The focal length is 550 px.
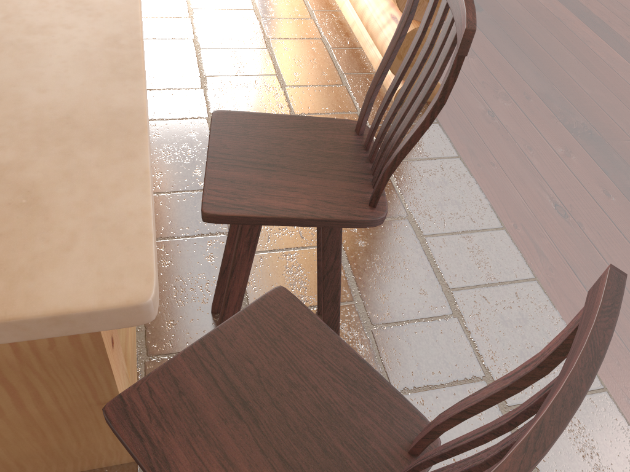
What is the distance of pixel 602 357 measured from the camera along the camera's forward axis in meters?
0.48

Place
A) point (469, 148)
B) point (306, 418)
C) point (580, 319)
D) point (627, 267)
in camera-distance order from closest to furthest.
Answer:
1. point (580, 319)
2. point (306, 418)
3. point (627, 267)
4. point (469, 148)

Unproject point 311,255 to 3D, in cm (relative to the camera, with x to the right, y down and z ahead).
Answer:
(-2, 8, 227)

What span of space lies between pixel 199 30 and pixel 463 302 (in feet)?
7.83

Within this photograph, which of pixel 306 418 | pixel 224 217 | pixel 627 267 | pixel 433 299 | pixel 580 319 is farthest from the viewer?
pixel 627 267

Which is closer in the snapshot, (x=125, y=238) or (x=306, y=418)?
(x=125, y=238)

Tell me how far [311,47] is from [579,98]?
1.72 metres

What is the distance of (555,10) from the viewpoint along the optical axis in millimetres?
4339

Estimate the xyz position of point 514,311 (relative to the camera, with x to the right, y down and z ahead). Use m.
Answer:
(0.81, 0.30, 2.20)

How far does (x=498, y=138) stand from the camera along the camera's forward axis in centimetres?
302

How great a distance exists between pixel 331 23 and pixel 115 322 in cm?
353

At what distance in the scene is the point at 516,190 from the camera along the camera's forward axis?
2.73m

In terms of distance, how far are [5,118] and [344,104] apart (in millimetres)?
2506

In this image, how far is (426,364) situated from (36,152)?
1.62 m

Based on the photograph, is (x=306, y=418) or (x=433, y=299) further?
(x=433, y=299)

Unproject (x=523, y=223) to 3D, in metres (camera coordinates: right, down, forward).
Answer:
(0.98, -0.06, 2.57)

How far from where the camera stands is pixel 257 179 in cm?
127

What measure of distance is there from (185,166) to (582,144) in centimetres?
219

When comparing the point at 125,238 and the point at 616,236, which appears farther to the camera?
the point at 616,236

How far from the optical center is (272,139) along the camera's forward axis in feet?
4.54

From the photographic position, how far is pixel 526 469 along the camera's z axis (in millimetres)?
400

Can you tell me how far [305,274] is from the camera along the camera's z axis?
7.21 ft

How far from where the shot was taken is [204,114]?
284 centimetres
